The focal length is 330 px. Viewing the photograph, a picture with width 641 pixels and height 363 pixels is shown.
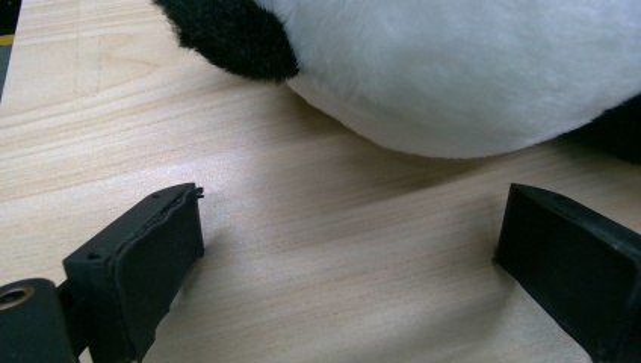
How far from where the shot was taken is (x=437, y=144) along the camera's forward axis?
7.3cm

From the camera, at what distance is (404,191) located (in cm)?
10.9

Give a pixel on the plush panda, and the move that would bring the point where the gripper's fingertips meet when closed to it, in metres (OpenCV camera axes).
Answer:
(470, 68), offset (0.015, -0.026, -0.059)

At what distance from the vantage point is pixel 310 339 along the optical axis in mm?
89

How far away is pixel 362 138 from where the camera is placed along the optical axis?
0.389 feet

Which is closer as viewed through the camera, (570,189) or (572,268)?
(572,268)

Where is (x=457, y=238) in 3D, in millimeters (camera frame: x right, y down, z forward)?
(43, 18, 102)

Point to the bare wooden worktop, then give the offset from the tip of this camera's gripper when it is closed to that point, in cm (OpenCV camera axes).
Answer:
(318, 227), offset (-1.0, 0.7, -1.0)

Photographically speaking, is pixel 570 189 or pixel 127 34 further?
pixel 127 34

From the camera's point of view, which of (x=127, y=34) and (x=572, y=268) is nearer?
(x=572, y=268)

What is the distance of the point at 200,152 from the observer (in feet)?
0.38

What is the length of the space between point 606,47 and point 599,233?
34 mm

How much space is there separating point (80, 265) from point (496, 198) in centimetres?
11.3

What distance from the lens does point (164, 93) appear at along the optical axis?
12.9cm

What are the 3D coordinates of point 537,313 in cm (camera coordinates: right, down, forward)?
(6.1, 3.7, 9.2)

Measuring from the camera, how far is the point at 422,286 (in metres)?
0.10

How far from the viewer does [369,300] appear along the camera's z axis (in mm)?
94

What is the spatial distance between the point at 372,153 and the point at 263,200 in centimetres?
4.1

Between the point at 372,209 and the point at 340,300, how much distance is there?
30 millimetres
